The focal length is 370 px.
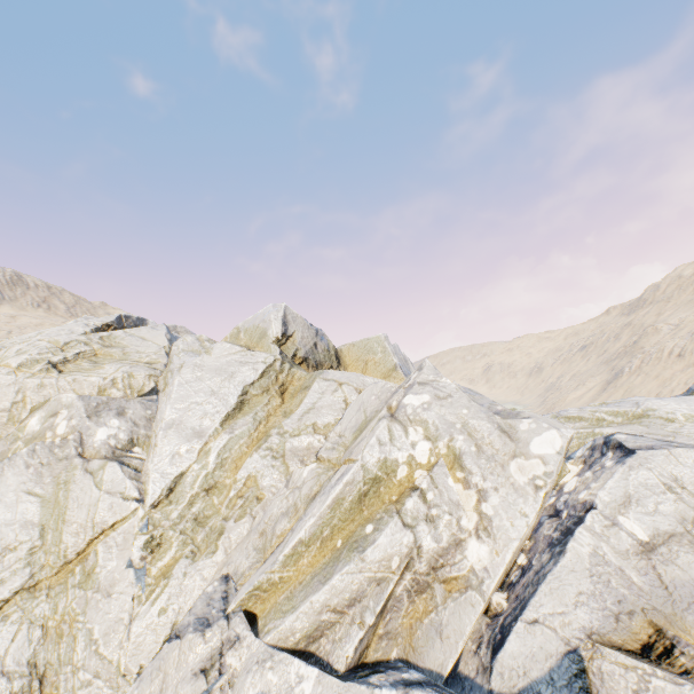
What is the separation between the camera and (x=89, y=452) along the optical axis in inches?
555

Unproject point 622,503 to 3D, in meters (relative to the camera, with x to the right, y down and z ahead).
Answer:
(4.94, 2.82, 6.50)

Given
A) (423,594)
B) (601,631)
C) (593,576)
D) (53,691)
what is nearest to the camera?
(601,631)

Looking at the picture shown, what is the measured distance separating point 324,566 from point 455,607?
265 cm

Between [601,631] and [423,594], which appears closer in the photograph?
[601,631]

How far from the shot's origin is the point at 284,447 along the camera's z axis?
13500 millimetres

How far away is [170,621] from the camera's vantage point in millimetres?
9901

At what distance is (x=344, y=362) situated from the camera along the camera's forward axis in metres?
21.5

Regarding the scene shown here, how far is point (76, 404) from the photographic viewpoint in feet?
51.5

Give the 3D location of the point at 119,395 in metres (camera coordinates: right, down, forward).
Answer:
(-11.15, 2.44, 17.97)

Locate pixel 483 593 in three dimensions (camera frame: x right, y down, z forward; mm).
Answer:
(2358, 4269, 6213)

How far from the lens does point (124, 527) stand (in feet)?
38.8

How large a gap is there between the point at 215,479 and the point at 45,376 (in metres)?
11.8

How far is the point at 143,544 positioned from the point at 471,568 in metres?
9.79

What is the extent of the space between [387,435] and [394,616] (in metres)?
3.65

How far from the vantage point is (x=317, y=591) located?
6863 millimetres

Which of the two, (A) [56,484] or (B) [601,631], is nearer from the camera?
(B) [601,631]

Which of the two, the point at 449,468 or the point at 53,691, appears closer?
the point at 449,468

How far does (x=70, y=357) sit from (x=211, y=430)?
11.6 m

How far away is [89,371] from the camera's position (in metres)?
18.9

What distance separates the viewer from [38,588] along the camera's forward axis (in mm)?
11594

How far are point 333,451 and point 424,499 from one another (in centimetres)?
407

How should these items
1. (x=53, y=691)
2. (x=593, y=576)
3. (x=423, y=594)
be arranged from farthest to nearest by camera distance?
(x=53, y=691) > (x=423, y=594) > (x=593, y=576)
